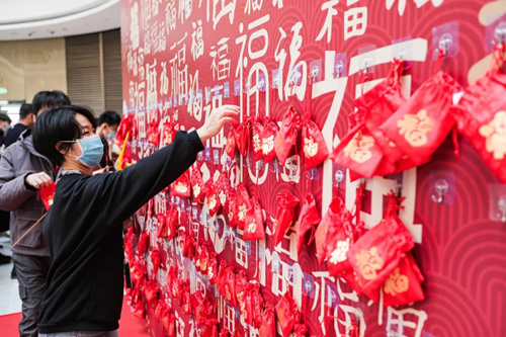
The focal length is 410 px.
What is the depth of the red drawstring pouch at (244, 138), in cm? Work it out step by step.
Edge pixels: (245, 116), (244, 156)
Physical size ≈ 13.3 cm
Apparent size = √((245 - 244)² + (156 - 116)²) = 40 px
Distance = focal length · physical size / apparent size = 410 · 13.3 / 40 = 136.3 cm
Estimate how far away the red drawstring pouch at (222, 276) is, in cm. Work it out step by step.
Edge pixels: (224, 260), (220, 293)
Physical size ≈ 12.9 cm
Apparent size = √((224 - 220)² + (293 - 260)²) = 33 px
Distance = focal length · physical size / apparent size = 410 · 12.9 / 33 = 160.3 cm
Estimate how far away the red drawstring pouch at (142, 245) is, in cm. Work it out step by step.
Edge pixels: (145, 231), (141, 255)
Physical size ≈ 16.5 cm
Apparent size = √((145 - 141)² + (255 - 231)²) = 24 px
Distance = focal length · physical size / apparent size = 410 · 16.5 / 24 = 281.9 cm
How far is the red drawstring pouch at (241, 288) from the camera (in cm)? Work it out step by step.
Edge pixels: (240, 270), (240, 306)
Physical size ≈ 12.6 cm
Apparent size = 306 - 270 = 36 px
Distance = focal length · physical size / apparent size = 410 · 12.6 / 36 = 143.5 cm
